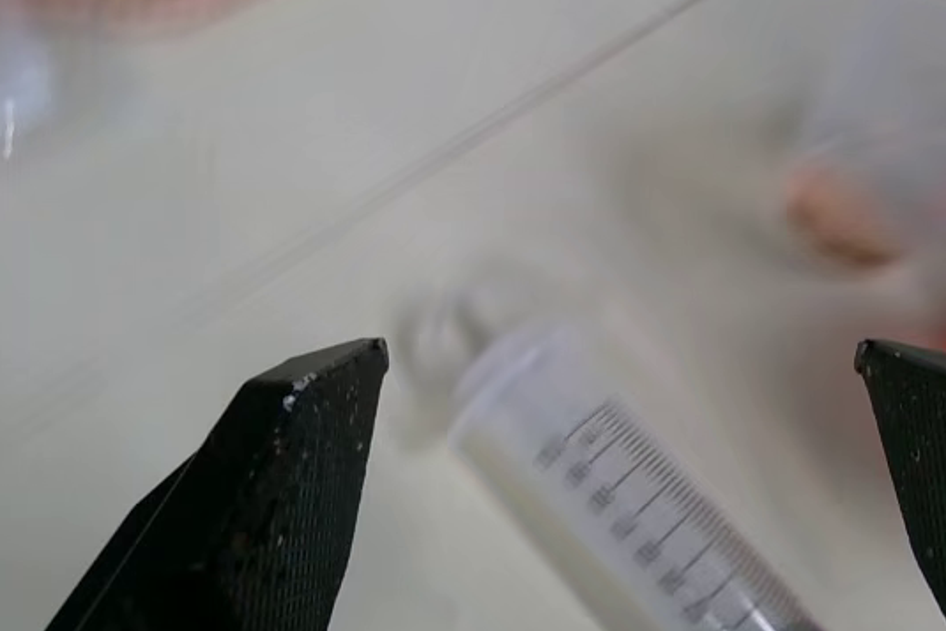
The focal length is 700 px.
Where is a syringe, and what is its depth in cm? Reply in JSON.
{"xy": [633, 534], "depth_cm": 20.3}
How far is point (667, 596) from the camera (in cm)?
19.8
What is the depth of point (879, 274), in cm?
25.9
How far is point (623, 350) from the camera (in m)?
0.245
